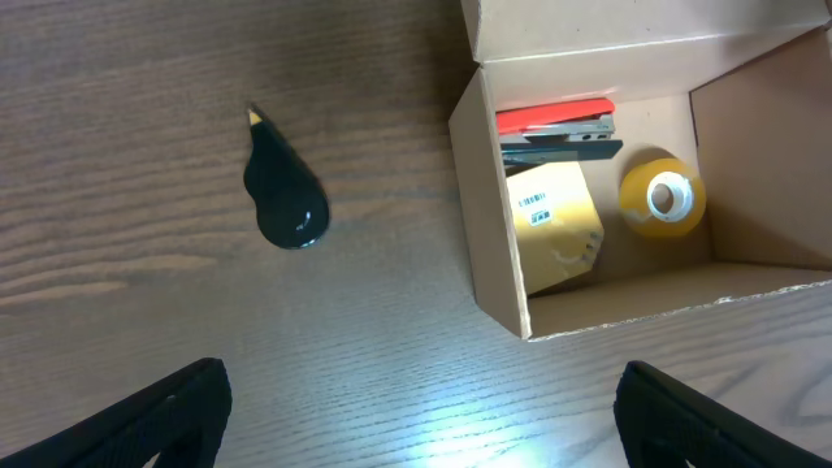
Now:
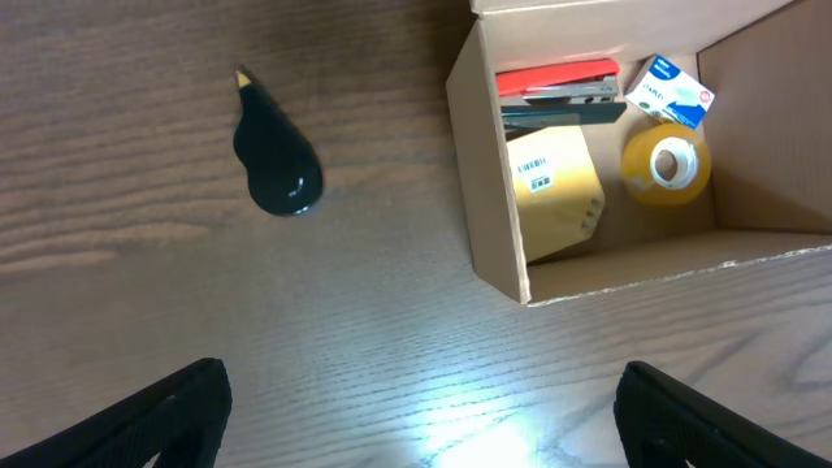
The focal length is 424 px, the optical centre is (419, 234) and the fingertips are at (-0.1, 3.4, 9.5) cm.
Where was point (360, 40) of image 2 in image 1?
[366, 80]
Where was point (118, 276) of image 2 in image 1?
[128, 305]
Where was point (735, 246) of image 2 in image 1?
[731, 279]
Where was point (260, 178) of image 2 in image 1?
[268, 213]
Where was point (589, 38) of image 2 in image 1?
[585, 80]
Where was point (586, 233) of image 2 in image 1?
[586, 266]
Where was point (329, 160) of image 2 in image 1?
[335, 194]
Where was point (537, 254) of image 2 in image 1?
[537, 286]
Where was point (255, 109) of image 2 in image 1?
[265, 146]
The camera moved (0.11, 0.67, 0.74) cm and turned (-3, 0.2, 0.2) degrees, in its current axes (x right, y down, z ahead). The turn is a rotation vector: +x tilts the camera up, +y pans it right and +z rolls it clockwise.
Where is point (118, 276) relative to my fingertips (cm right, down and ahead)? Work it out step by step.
Match in image 1: (128, 305)
Lens distortion: small
Corrected for the turn = (128, 305) rotated by (3, -0.2, -0.2) degrees = (128, 284)
Disparity in x = 128 - 118 = 10 px
Pixels from centre = 128 - 419 = -291 px
Depth = (focal length * move right - pixels from centre * move ahead) / disparity = (424 * 0.11 - (-291) * 0.74) / 10 = (46.64 - (-215.34)) / 10 = 261.98 / 10 = 26.2 cm
Right of the camera ≈ -18.9 cm
Down from the camera ≈ 2.6 cm
Offset = (right, down, depth) - fingertips = (-18.9, 2.6, 26.2) - (-0.1, 3.4, 9.5) = (-18.8, -0.8, 16.7) cm
Is that point where the fingertips would close? no
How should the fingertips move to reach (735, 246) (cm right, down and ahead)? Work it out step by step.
Match in image 1: (731, 279)
Lens distortion: small, but the parallax is too slight for a reliable depth
Depth ≈ 24.2 cm
Right of the camera ≈ 18.3 cm
Down from the camera ≈ 0.7 cm
Offset = (right, down, depth) - fingertips = (18.3, 0.7, 24.2) - (-0.1, 3.4, 9.5) = (18.4, -2.7, 14.7) cm
Is that point where the fingertips would close? no
